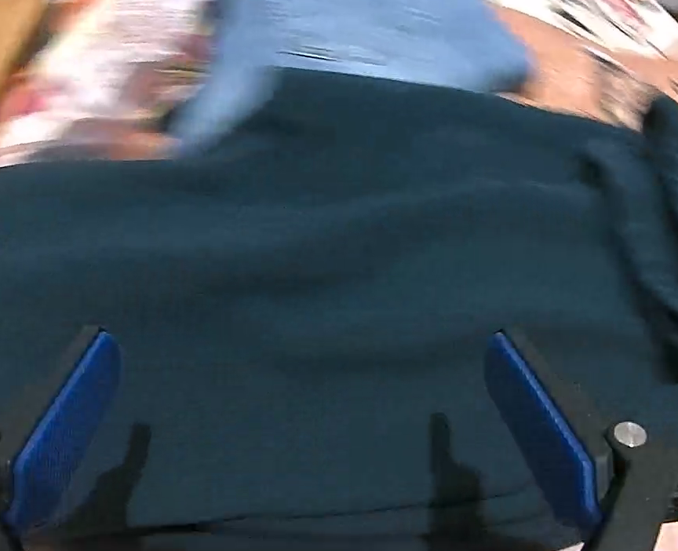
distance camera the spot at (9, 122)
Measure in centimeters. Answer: 26.9 cm
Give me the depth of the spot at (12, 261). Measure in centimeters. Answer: 17.4 cm
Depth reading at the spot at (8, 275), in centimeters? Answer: 17.1 cm
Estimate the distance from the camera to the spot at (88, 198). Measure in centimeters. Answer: 20.3 cm
